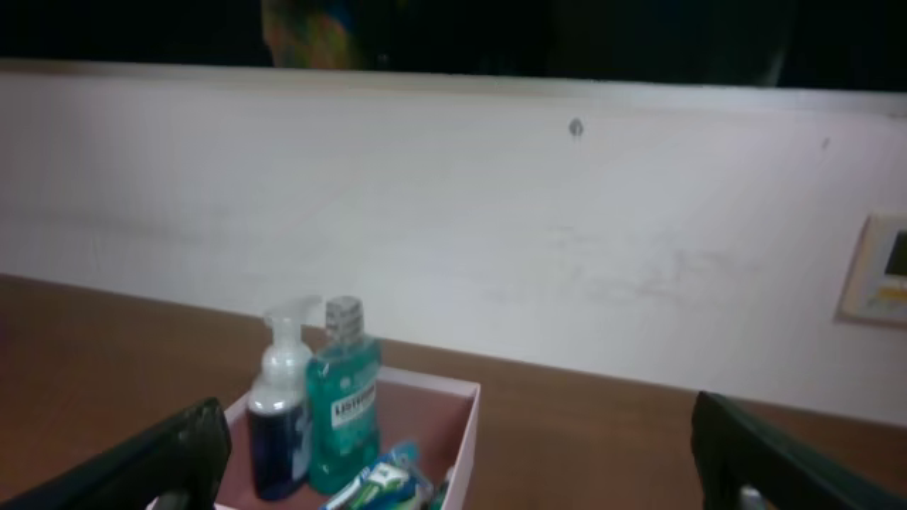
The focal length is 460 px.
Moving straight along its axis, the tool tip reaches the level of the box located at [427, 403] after 27.6 centimetres.
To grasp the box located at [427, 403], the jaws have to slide left.
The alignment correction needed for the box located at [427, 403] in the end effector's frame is 2.4 centimetres to the left and 24.8 centimetres down.
